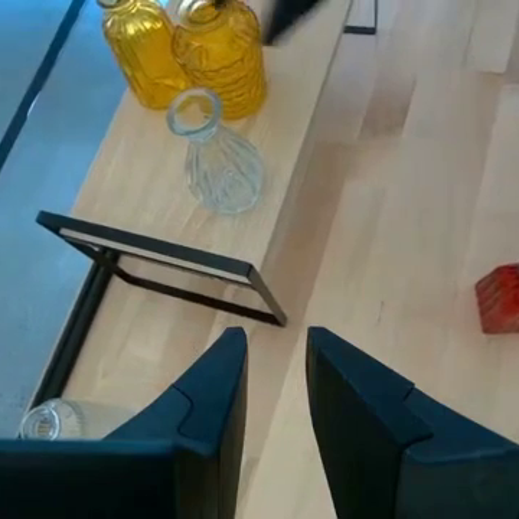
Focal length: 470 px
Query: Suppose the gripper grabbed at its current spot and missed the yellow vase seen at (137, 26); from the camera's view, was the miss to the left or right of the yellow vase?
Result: right
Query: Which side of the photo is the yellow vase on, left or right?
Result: left
